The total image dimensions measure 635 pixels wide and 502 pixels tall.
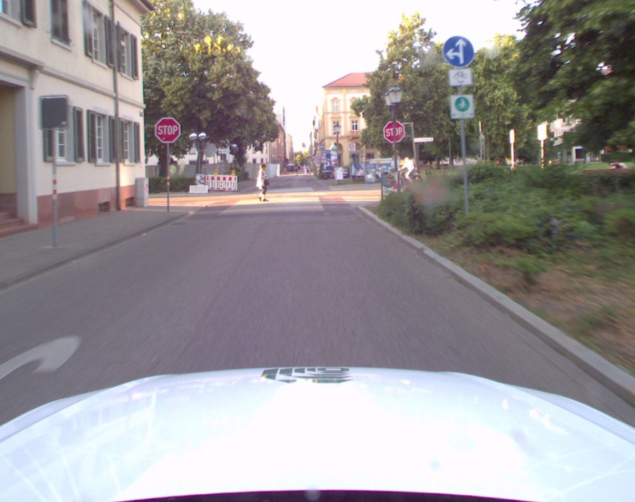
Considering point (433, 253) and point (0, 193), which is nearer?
point (433, 253)

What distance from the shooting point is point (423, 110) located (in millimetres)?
47212

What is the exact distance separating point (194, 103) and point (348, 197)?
16.2 meters

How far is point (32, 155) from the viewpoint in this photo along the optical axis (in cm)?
1292

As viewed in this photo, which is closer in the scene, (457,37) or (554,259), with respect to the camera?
(554,259)

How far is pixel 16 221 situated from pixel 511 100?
107 feet

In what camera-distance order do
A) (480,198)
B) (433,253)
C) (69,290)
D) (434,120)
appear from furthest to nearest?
(434,120)
(480,198)
(433,253)
(69,290)

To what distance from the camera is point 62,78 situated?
562 inches

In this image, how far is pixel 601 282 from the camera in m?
6.17

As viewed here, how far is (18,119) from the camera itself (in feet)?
41.3

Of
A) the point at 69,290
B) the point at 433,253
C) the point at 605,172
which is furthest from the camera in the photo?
the point at 605,172

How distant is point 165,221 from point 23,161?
450 centimetres

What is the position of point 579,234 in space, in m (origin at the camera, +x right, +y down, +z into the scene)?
(3.55, -0.26, 7.49)

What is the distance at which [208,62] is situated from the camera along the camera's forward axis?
1397 inches

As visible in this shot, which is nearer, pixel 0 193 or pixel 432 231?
pixel 432 231

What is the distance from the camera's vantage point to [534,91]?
1195cm

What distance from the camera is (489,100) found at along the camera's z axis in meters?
36.4

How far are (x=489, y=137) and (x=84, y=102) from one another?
3040cm

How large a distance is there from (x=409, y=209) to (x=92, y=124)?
1093 centimetres

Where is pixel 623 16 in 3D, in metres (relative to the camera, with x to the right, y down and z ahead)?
(4.95, -3.75, 8.41)

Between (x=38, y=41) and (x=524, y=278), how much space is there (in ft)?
42.6

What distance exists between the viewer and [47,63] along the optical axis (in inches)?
531

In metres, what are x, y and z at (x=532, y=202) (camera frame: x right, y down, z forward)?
(3.58, -0.85, 9.09)
